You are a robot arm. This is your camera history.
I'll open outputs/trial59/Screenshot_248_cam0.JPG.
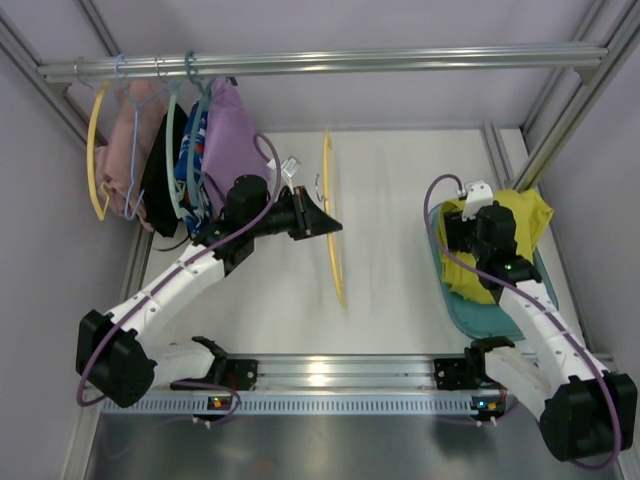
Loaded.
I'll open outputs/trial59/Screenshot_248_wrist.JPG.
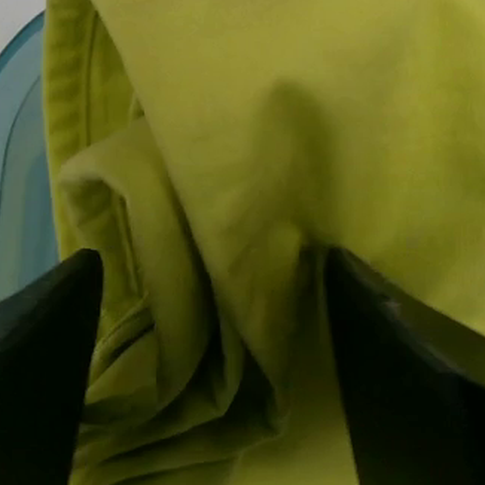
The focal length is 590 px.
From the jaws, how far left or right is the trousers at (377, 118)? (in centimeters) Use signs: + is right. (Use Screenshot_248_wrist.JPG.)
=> 4.1
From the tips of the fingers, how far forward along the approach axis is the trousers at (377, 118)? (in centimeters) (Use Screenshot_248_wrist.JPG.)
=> 2.6
